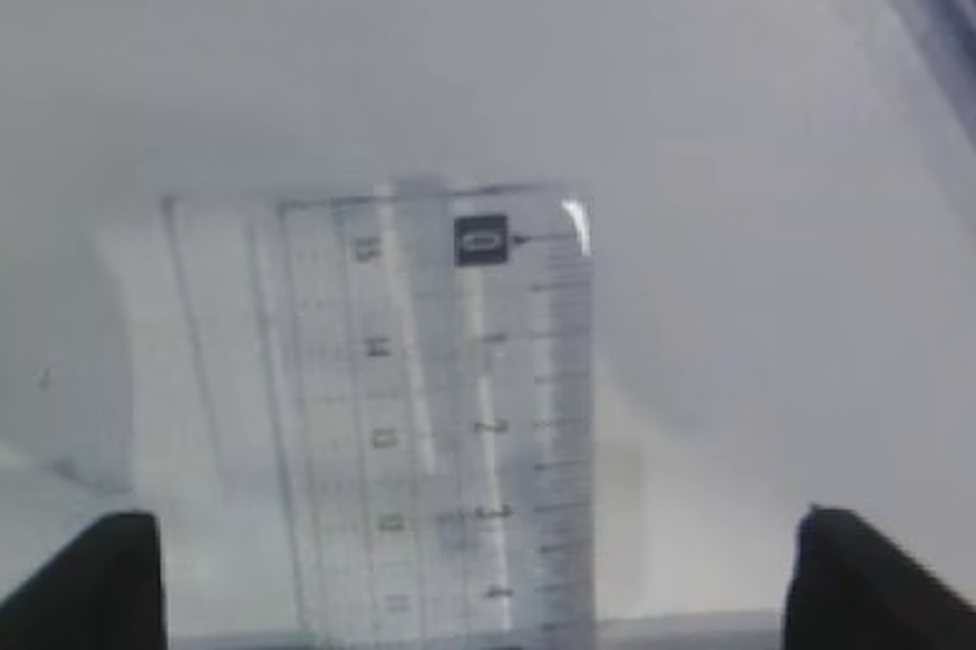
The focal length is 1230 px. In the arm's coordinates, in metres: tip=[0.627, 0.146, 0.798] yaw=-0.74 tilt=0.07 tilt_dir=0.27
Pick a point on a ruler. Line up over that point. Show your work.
Ruler: pixel (442, 470)
Where the gripper would land: (469, 489)
Error right in the image ≈ -0.003 m
Error up in the image ≈ 0.003 m
Image right, in the arm's axes = (cos(yaw), sin(yaw)) = (cos(-0.74), sin(-0.74)) = (0.738, -0.674)
Image up, in the arm's axes = (-sin(yaw), cos(yaw)) = (0.674, 0.738)
Move = error right × image right + error up × image up = -0.003 × (0.738, -0.674) + 0.003 × (0.674, 0.738) = (0.000, 0.004) m
New position = tip + move = (0.627, 0.146) + (0.000, 0.004) = (0.627, 0.150) m
Length of the move = √(0.000² + 0.004²) = 0.004 m
Lined up before the move (within 0.02 m)? 0.004 < 0.02, so yes
